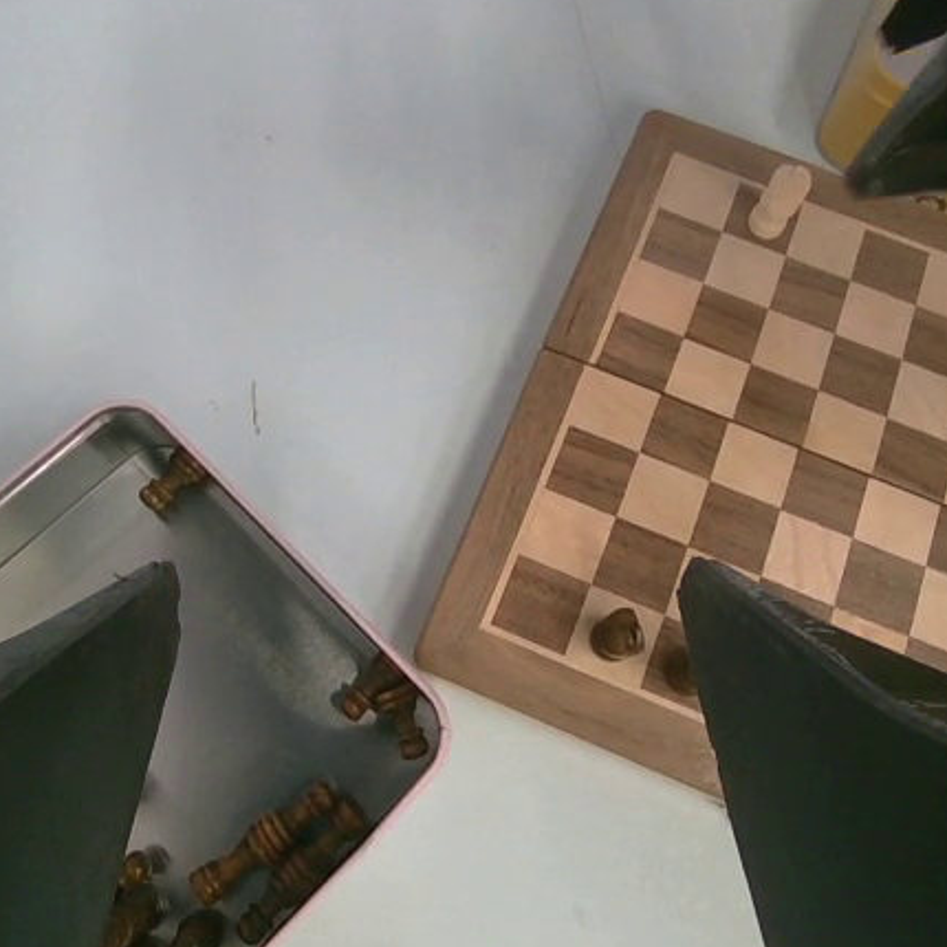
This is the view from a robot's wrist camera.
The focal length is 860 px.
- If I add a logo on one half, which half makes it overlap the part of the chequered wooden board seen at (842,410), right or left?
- Right.
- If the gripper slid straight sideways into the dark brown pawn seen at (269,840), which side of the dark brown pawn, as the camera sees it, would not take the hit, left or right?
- Left.
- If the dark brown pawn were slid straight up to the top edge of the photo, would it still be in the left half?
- Yes.
